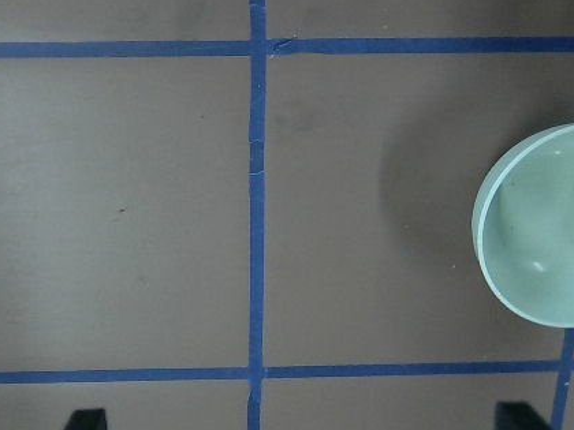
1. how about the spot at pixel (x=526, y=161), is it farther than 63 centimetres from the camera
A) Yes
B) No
B
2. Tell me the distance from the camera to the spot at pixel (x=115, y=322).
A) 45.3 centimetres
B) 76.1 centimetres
A
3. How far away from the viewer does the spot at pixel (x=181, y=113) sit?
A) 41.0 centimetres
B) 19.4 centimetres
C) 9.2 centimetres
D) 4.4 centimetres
A
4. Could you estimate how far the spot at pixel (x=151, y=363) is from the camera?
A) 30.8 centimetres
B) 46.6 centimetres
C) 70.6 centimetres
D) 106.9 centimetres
B
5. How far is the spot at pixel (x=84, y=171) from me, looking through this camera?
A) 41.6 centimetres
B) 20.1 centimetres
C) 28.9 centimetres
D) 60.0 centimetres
A
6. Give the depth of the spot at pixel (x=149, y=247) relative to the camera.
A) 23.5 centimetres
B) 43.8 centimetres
B
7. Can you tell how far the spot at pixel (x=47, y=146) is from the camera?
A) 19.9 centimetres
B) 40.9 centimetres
B
